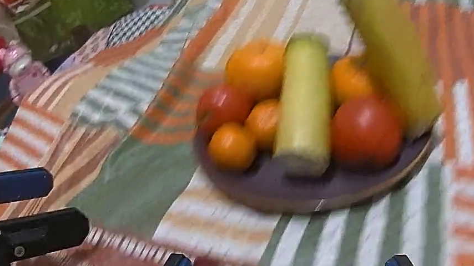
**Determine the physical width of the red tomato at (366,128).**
About 4.6 cm across.

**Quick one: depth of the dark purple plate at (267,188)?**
Maybe 23.4 cm.

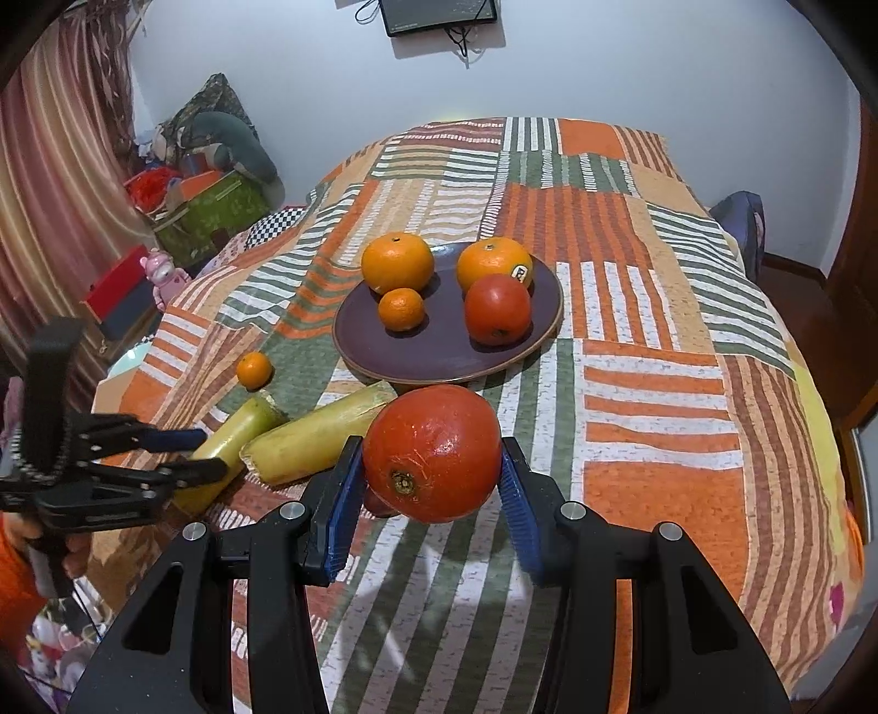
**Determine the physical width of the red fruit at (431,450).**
About 4.3 cm across.

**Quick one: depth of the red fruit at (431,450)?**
Maybe 9.5 cm.

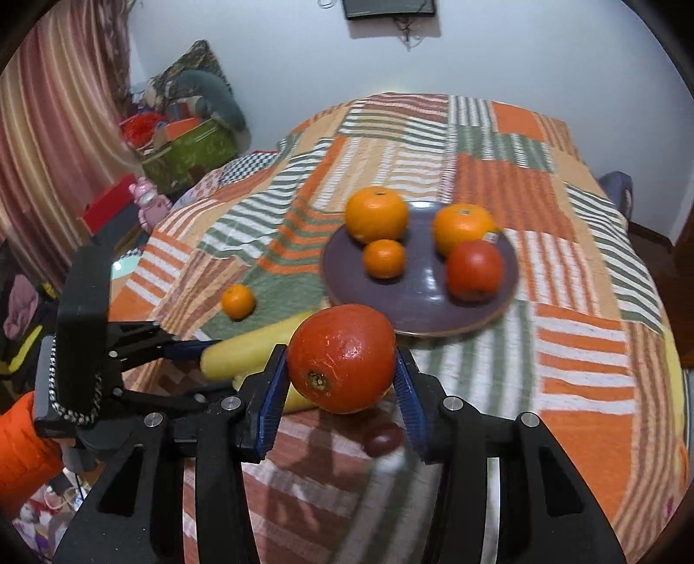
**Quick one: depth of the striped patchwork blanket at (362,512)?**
Maybe 11.3 cm.

